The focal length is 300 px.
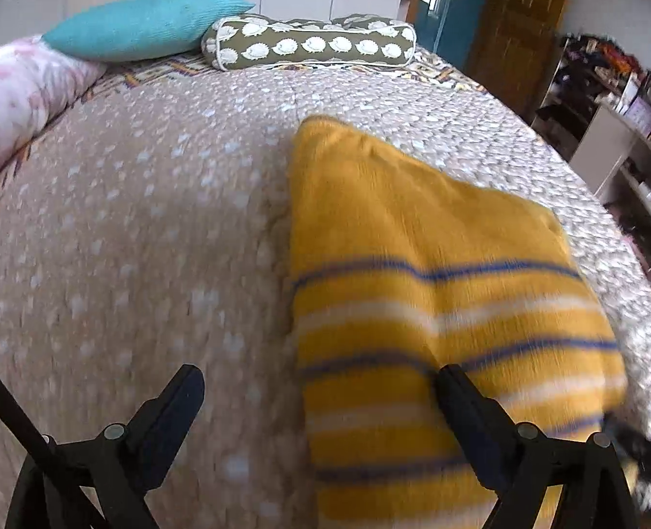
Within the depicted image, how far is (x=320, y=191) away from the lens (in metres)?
0.14

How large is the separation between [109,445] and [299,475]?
0.288 ft

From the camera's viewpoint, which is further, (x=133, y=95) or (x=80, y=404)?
(x=133, y=95)

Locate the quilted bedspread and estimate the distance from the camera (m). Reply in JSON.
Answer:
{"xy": [128, 250], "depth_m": 0.174}

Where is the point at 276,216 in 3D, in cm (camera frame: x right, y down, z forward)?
(-3.4, -3.3, 20.4)

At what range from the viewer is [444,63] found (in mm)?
676

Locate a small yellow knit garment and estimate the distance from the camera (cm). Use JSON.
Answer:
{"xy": [424, 269], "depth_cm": 12.5}

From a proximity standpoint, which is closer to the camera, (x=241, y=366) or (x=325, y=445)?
(x=325, y=445)

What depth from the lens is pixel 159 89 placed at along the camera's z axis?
1.175 feet

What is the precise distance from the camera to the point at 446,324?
11.4cm

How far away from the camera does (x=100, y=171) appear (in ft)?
0.75

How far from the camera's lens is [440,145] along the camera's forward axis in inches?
11.91

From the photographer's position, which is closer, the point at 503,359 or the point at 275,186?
the point at 503,359

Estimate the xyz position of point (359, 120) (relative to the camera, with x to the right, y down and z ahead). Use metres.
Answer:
(0.039, -0.164, 0.310)

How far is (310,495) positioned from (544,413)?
10.8 cm

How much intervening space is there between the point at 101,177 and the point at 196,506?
0.29m

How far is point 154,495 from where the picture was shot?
3.54 inches

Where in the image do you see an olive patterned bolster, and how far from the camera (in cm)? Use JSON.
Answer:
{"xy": [312, 46], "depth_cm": 42.8}

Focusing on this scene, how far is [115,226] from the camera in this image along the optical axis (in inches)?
7.30

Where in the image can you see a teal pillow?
(142, 26)

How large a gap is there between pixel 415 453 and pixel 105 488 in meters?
0.09
